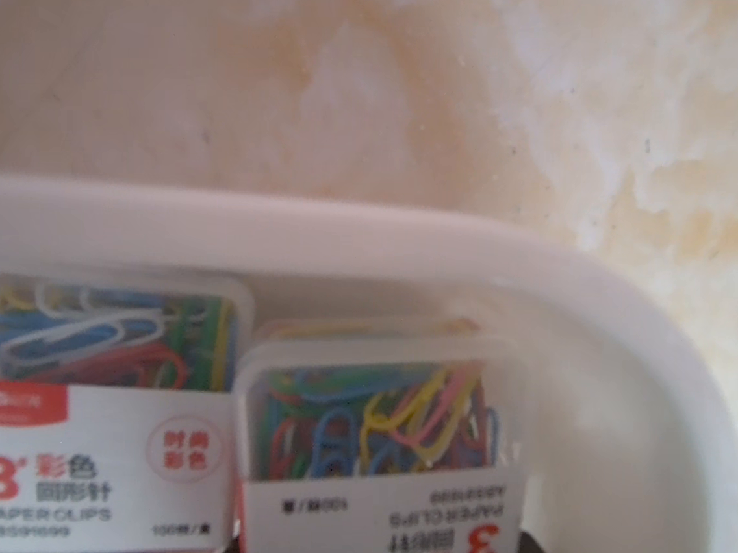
> How far is the surface at (505, 226) located from the matt paper label @ (377, 531)? Give it in millimetres. No need to be exact.
68
> How far is the surface at (88, 284) located from the surface at (94, 368)? Give it in millimetres. No need to be exact.
14
> How far is the surface at (128, 485) located from the surface at (7, 113)? Give it in millimetres. No need to be exact.
70
> How far is the surface at (498, 518) located from the surface at (336, 21)? Give it in millimetres. No need to be exact.
95
> Is the matt paper label @ (377, 531) less than 100 mm away from where the picture was taken?
Yes
